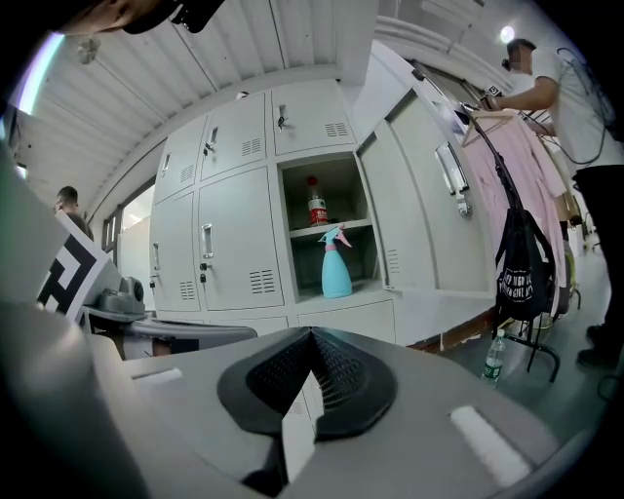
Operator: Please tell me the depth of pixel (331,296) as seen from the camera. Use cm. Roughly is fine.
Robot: 38 cm
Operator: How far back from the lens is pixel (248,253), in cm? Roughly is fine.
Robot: 39 cm
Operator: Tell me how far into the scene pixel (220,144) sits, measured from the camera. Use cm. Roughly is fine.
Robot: 43 cm
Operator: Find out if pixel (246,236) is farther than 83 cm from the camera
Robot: no
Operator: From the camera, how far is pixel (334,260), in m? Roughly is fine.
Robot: 0.40 m
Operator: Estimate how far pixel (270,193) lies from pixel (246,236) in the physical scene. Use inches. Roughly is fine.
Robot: 6 in
